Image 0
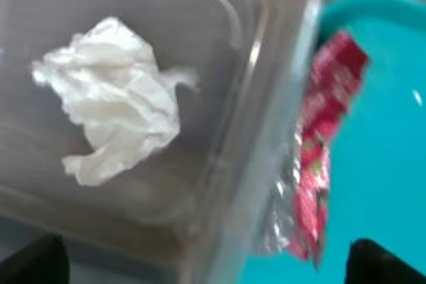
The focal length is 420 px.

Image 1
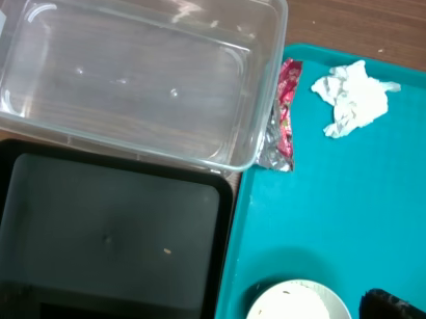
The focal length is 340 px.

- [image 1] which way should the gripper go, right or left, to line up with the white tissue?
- Right.
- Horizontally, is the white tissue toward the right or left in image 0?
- Left.
